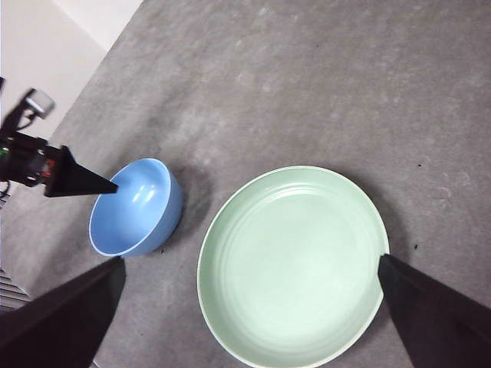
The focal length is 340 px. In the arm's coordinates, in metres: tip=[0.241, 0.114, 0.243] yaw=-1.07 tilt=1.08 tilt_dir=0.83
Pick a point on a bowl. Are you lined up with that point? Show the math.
Bowl: at (139, 208)
Where the gripper would land if lowered vertically: (392, 358)
Offset right in the image ≈ -0.299 m
Offset up in the image ≈ 0.209 m
Image right, in the arm's axes = (cos(yaw), sin(yaw)) = (cos(-1.07), sin(-1.07)) = (0.480, -0.877)
Image up, in the arm's axes = (-sin(yaw), cos(yaw)) = (0.877, 0.480)
Move = offset right · image right + offset up · image up = -0.299 · (0.480, -0.877) + 0.209 · (0.877, 0.480) = (0.040, 0.363) m
New position = tip + move = (0.241, 0.114) + (0.040, 0.363) = (0.281, 0.477) m
Distance to move = √(0.040² + 0.363²) = 0.365 m
Lined up (within 0.02 m)? 0.365 ≥ 0.02, so no
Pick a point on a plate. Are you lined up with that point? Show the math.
Plate: at (291, 264)
Where the gripper would land if lowered vertically: (392, 358)
Offset right in the image ≈ -0.076 m
Offset up in the image ≈ 0.088 m
Image right, in the arm's axes = (cos(yaw), sin(yaw)) = (cos(-1.07), sin(-1.07)) = (0.480, -0.877)
Image up, in the arm's axes = (-sin(yaw), cos(yaw)) = (0.877, 0.480)
Move = offset right · image right + offset up · image up = -0.076 · (0.480, -0.877) + 0.088 · (0.877, 0.480) = (0.041, 0.109) m
New position = tip + move = (0.241, 0.114) + (0.041, 0.109) = (0.282, 0.223) m
Distance to move = √(0.041² + 0.109²) = 0.116 m
Lined up (within 0.02 m)? 0.116 ≥ 0.02, so no
